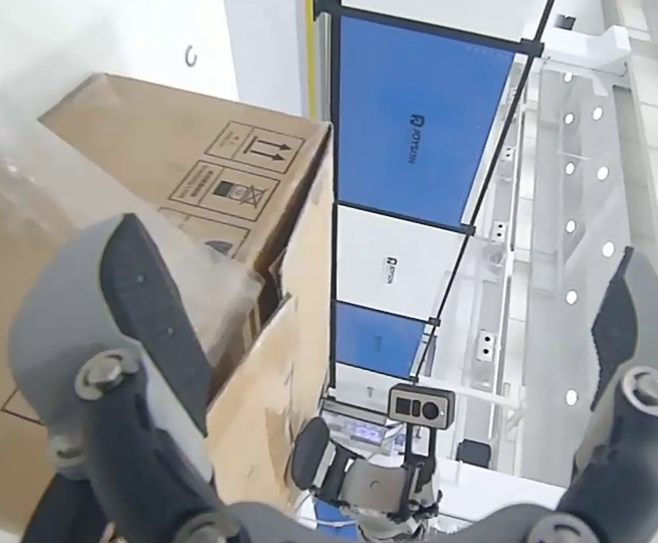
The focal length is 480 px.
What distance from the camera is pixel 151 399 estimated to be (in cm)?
8.5

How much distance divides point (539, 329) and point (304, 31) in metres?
5.737

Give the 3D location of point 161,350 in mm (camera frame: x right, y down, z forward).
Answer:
(-34, 16, 102)

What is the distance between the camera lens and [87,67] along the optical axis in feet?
1.042

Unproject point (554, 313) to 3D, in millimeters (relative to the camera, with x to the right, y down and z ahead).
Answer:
(3271, 620, 6741)

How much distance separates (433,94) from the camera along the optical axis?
2.694 m

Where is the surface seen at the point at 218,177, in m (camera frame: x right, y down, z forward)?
(-0.059, -0.051, 0.263)

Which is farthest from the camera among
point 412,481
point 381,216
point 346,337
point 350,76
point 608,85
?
point 608,85

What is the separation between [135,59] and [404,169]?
2.995 meters

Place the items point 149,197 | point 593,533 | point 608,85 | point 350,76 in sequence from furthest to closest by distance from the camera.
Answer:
1. point 608,85
2. point 350,76
3. point 149,197
4. point 593,533

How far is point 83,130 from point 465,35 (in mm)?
2527

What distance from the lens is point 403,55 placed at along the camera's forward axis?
256.5 centimetres

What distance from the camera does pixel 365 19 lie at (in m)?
2.458

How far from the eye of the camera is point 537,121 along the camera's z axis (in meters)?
7.385

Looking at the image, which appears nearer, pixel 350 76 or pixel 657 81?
pixel 350 76

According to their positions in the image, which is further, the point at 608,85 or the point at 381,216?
the point at 608,85

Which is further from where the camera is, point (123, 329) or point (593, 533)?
point (123, 329)

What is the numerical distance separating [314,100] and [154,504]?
3029 millimetres

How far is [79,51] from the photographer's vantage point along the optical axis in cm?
30.5

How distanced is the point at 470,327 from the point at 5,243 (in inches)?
261.78

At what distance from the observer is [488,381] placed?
21.084 ft

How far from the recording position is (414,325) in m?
4.639

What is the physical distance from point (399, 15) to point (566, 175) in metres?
5.889
